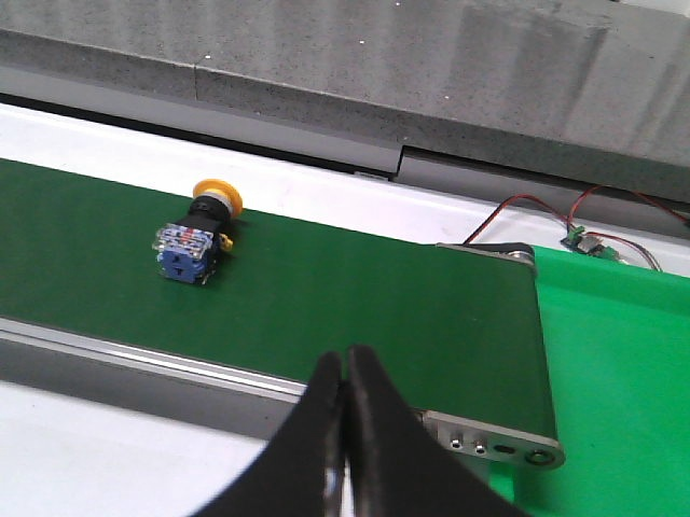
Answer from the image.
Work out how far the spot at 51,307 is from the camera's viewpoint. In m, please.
0.333 m
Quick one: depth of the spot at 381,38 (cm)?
66.0 cm
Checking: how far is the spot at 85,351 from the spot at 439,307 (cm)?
23.0 cm
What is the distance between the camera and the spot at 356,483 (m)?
0.091 m
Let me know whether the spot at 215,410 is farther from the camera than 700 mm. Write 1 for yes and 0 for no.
0
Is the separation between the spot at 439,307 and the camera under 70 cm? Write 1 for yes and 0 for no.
1
